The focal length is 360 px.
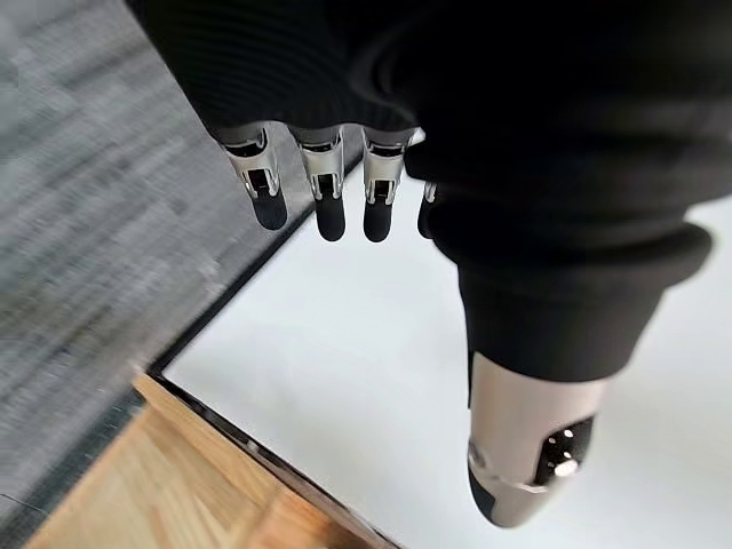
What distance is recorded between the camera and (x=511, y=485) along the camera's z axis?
84 mm

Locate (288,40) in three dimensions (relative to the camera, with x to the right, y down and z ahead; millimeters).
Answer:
(-15, -44, 62)

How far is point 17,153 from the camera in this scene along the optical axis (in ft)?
1.34

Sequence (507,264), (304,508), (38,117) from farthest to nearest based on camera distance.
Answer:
(38,117)
(304,508)
(507,264)

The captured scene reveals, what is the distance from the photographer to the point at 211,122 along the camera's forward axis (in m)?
0.09

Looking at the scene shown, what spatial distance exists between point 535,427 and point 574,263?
3.7 cm

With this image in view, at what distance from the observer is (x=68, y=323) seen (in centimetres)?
46.5

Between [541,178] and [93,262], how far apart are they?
23.03 inches

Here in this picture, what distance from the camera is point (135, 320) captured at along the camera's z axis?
526 mm

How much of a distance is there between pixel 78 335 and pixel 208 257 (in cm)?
20.5

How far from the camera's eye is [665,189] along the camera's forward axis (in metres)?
0.05

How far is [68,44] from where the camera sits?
0.43 metres

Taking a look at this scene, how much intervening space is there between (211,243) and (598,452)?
0.59 metres

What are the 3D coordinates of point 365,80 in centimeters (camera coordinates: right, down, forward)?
(-0.1, -3.6, 6.1)

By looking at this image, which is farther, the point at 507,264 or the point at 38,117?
the point at 38,117

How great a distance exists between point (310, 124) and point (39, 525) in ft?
2.03

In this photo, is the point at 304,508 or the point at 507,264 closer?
the point at 507,264

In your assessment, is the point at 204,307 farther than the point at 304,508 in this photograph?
Yes

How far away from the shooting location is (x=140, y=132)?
499mm

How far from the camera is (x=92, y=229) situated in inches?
18.62

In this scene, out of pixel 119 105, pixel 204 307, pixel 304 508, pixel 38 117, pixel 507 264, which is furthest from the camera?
pixel 204 307

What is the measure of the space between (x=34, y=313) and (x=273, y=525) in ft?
1.36

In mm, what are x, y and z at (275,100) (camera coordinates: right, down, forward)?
(-21, -41, 76)
